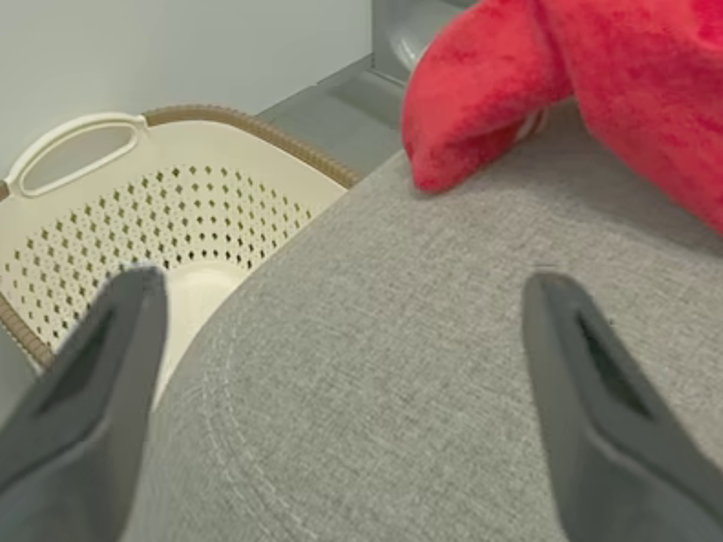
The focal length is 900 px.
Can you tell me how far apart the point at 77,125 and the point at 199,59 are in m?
0.125

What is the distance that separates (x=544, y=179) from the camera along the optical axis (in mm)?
280

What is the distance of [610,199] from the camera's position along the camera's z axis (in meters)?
0.268

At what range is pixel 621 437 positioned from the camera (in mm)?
81

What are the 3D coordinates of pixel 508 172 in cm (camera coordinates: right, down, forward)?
(4.7, -3.1, 28.6)

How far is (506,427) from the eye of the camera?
0.222 meters

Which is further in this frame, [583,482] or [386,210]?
[386,210]

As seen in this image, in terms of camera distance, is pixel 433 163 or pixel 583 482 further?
pixel 433 163

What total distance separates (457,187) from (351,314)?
2.37 inches

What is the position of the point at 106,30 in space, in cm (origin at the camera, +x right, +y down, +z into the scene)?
(-18.7, -17.8, 64.7)

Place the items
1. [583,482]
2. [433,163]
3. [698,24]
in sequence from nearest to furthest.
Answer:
[583,482], [698,24], [433,163]

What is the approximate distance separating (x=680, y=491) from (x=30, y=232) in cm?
63.8

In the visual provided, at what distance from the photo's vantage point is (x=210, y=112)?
2.238 feet

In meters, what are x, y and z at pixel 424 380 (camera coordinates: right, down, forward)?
(0.016, 0.029, 0.236)

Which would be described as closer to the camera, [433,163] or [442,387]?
[442,387]

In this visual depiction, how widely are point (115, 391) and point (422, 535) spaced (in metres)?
0.139

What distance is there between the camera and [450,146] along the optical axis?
0.915 feet

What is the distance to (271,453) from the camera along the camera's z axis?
233 millimetres

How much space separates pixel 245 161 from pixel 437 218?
0.424 meters

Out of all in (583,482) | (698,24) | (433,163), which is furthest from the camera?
(433,163)

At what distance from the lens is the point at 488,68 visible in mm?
267

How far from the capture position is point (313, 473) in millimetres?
226

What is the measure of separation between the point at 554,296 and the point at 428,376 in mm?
138
